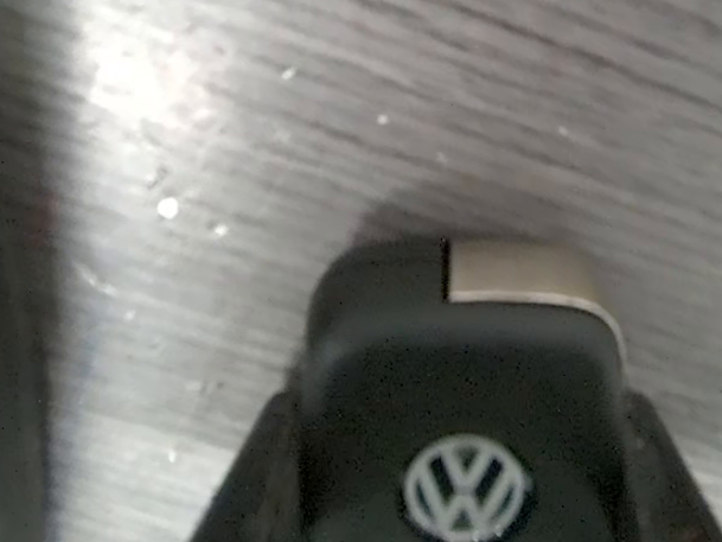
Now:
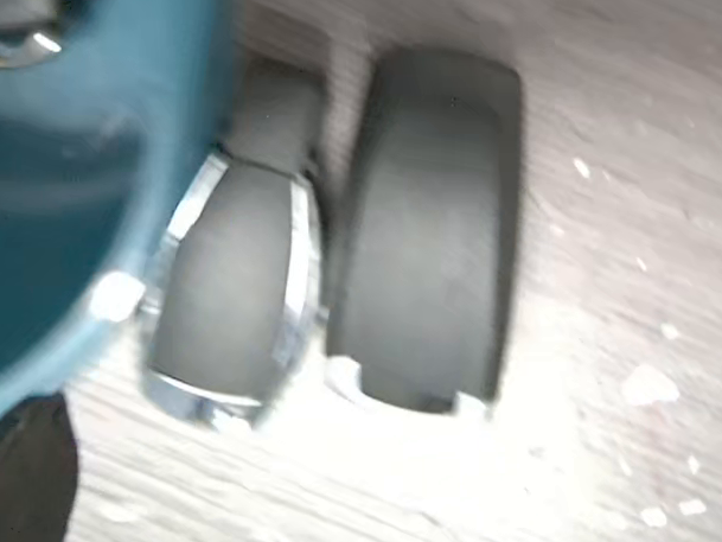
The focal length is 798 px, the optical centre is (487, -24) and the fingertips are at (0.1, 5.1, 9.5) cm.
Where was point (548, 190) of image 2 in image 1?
[111, 246]
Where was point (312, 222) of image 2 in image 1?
out of view
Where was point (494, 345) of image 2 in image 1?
out of view
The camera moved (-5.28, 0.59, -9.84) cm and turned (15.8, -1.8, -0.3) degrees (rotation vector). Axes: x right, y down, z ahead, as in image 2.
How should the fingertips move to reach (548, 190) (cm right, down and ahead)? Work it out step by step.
Same point in image 1: (111, 246)
Lens distortion: small
Corrected for the turn = (111, 246) rotated by (-15.8, 1.8, 0.3) degrees = (87, 515)
Shift in x = 87 − 548 = -461 px
Pixels from centre = 87 − 487 = -400 px
Depth = (focal length × move right − pixels from centre × move ahead) ÷ shift = (798 × (-5.28) − (-400) × (-9.84)) ÷ (-461) = (-4213.44 − 3936) ÷ (-461) = -8149.44 ÷ (-461) = 17.7 cm
Right of the camera ≈ 1.4 cm
Down from the camera ≈ 4.4 cm
Offset = (right, down, depth) − fingertips = (1.4, 4.4, 17.7) − (0.1, 5.1, 9.5) = (1.3, -0.7, 8.2) cm
Would the fingertips close on that exact spot? no
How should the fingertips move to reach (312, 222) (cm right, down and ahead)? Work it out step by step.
Same point in image 1: out of view, so can't triangulate
Estimated depth ≈ 16.3 cm
Right of the camera ≈ -3.6 cm
Down from the camera ≈ 4.7 cm
Offset = (right, down, depth) − fingertips = (-3.6, 4.7, 16.3) − (0.1, 5.1, 9.5) = (-3.7, -0.4, 6.8) cm
Would the fingertips close on that exact spot? no
